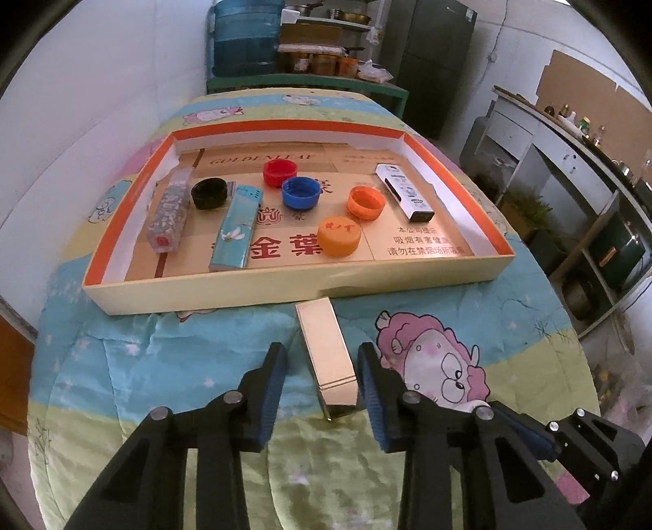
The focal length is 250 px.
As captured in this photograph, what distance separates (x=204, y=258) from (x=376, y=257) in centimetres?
11.8

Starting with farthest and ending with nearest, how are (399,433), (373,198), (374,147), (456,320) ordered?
(374,147) > (373,198) > (456,320) > (399,433)

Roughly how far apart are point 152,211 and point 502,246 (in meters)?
0.293

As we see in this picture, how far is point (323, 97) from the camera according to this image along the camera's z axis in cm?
47.7

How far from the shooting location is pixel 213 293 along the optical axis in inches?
4.70

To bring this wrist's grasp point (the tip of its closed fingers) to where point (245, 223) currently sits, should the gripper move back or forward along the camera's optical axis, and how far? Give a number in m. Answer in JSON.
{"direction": "forward", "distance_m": 0.027}

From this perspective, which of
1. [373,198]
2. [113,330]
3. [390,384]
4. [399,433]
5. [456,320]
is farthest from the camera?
[373,198]

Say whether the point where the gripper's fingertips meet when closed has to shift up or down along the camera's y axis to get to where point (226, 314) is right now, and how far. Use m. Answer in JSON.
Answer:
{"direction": "up", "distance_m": 0.019}

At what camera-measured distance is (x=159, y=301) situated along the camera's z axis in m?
0.115

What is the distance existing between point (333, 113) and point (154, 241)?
0.402m

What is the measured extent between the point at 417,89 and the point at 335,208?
207.9 cm

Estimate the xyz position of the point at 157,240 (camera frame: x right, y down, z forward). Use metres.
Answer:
(-0.112, -0.030, 0.141)

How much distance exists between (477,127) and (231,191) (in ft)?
5.838

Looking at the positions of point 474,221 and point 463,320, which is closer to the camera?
point 463,320

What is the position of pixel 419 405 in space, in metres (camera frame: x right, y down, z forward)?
(0.032, 0.040, 0.072)

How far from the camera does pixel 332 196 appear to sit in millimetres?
203

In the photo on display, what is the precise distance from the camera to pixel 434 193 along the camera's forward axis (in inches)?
9.41

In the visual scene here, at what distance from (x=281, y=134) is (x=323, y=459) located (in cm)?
30.9

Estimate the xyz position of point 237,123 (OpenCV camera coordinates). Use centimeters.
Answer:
(-9.8, -18.6, 23.3)

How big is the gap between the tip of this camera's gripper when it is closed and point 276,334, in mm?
26

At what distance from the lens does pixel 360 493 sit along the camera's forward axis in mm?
87

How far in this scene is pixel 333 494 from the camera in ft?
0.283

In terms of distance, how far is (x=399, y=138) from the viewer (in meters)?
0.281

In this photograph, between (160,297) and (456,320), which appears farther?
(456,320)

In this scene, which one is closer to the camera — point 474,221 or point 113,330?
point 113,330

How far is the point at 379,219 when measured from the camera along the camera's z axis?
197 mm

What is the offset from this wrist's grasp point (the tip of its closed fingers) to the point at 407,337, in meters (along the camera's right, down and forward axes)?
(0.049, -0.004, 0.007)
